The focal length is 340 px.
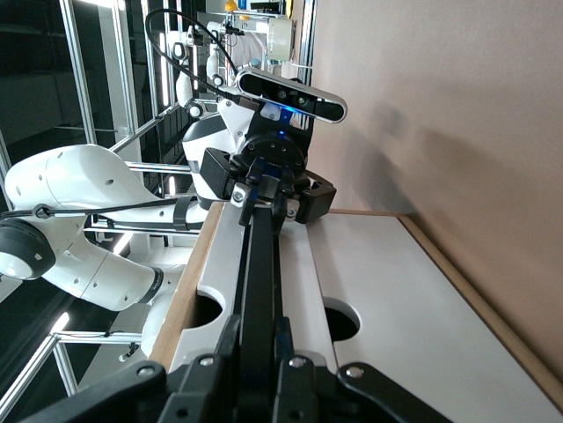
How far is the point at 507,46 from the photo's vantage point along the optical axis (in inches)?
8.51

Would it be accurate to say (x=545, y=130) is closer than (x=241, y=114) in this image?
Yes

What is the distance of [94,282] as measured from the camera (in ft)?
1.98

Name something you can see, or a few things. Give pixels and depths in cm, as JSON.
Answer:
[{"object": "bar", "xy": [259, 274], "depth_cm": 17.6}, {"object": "white panels", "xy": [387, 300], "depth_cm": 21.7}]

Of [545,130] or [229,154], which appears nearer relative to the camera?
[545,130]

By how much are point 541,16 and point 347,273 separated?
191 mm

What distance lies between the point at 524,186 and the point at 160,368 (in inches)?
8.28

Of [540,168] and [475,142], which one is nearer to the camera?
[540,168]

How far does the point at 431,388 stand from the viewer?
15.8 cm

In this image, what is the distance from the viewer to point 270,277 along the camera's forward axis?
17.5 cm

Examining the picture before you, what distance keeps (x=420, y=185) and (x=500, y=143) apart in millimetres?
111

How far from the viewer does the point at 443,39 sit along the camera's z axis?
0.29m

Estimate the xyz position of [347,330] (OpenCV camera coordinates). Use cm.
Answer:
(3.9, 7.1, 20.6)

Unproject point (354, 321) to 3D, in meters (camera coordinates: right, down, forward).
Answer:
(0.043, 0.066, 0.207)

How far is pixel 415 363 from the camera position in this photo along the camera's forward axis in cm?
17.1

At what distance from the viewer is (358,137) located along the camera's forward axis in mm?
549

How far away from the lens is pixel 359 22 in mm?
576

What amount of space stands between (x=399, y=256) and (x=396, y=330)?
9.0 cm
